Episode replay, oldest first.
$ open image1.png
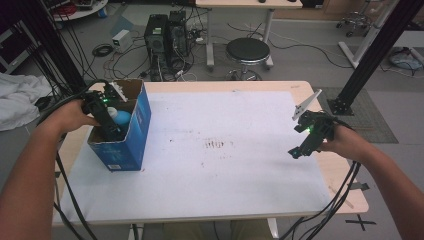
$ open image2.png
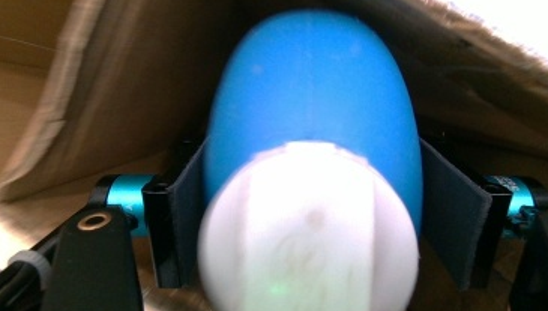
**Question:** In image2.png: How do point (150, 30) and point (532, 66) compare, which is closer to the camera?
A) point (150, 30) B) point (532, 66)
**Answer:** B

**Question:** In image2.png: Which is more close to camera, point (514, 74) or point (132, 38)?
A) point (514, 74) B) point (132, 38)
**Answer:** A

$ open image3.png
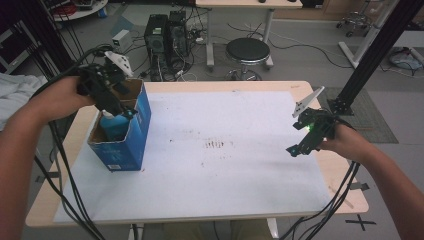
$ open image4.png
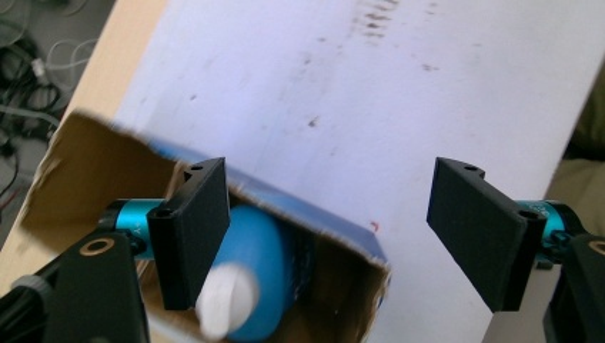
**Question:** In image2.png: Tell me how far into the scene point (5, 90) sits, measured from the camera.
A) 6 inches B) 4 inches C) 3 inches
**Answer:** A

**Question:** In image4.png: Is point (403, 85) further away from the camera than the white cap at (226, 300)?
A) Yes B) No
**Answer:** A

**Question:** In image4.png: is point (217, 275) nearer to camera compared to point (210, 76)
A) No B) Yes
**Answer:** B

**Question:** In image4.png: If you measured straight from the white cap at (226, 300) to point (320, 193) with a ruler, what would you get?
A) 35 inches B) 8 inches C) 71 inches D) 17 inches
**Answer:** B

